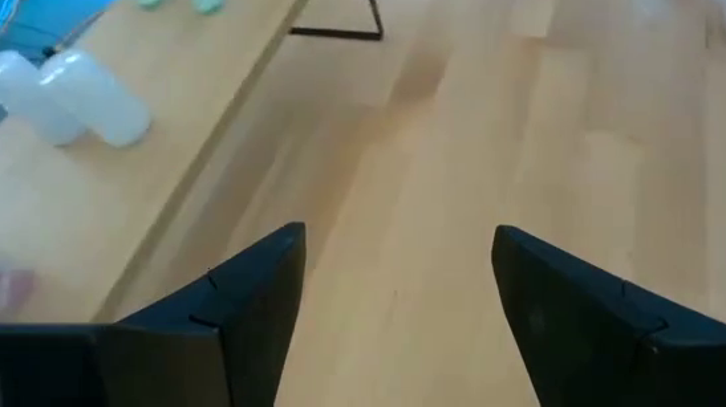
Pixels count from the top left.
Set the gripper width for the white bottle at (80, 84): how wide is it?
3.4 cm
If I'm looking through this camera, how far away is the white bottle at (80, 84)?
24.9 cm
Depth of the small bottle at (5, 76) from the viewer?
26.0 cm
